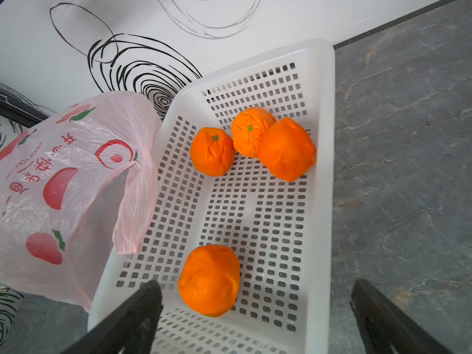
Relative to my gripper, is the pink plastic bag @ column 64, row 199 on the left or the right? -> Left.
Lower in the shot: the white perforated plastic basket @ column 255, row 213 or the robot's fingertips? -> In the shot, the robot's fingertips appear lower than the white perforated plastic basket @ column 255, row 213.
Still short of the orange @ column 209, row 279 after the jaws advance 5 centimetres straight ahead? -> yes
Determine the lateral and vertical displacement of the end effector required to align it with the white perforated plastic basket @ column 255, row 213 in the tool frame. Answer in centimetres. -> It's 0.7 centimetres to the left and 9.5 centimetres down in the gripper's frame.
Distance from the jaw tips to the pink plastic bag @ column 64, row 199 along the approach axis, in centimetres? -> The pink plastic bag @ column 64, row 199: 18.0 centimetres.
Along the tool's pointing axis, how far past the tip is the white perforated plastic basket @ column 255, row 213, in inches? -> The white perforated plastic basket @ column 255, row 213: 7.3 inches.
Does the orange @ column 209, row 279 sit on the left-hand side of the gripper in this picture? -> yes
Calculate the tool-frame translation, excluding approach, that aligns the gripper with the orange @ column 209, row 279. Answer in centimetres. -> In the gripper's own frame, pointing the fingers straight at the orange @ column 209, row 279 calls for a shift of 5.5 centimetres to the left and 10.5 centimetres down.
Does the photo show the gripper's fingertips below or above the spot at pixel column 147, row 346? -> In the photo, the gripper's fingertips are above the spot at pixel column 147, row 346.
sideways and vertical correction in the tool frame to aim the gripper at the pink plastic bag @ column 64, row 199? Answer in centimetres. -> Aligning the claw with the pink plastic bag @ column 64, row 199 in gripper coordinates takes 28.6 centimetres to the left and 7.0 centimetres down.
